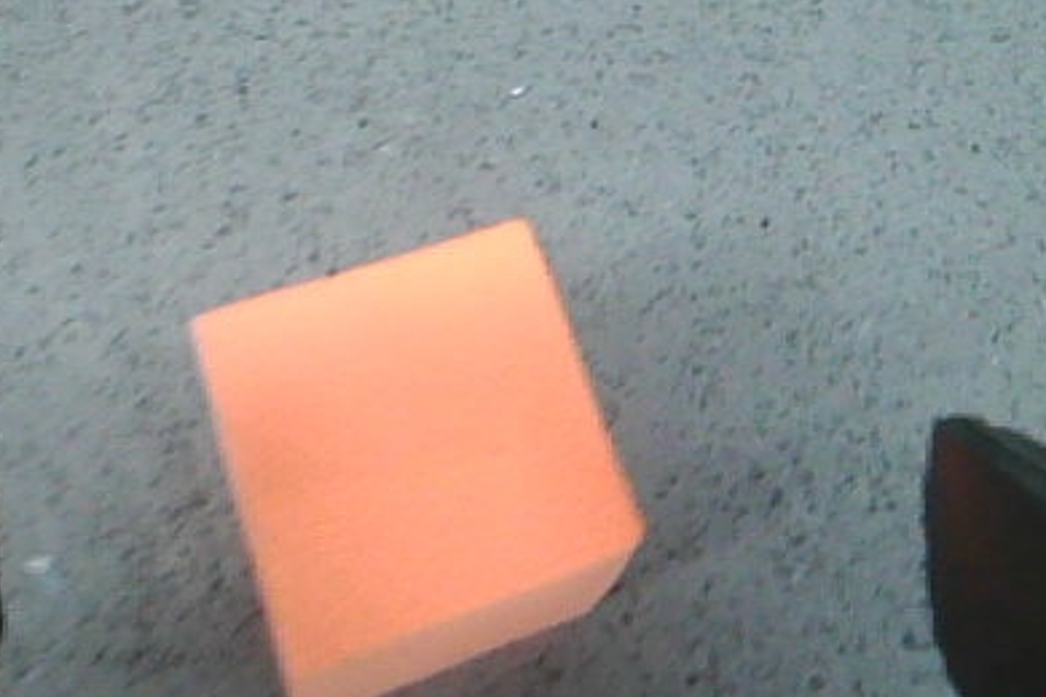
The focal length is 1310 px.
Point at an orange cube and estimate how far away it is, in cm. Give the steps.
Position in the image: (433, 491)
Edge pixels: (241, 522), (599, 417)
Apparent size = √((599 − 241)² + (522 − 417)²) = 373 px
Actual size ≈ 5.9 cm
Distance from the camera = focal length × actual size ÷ apparent size = 1310 × 5.9 ÷ 373 = 20.7 cm
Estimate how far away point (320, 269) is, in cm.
28.6
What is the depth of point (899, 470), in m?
0.277
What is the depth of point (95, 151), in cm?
29.4
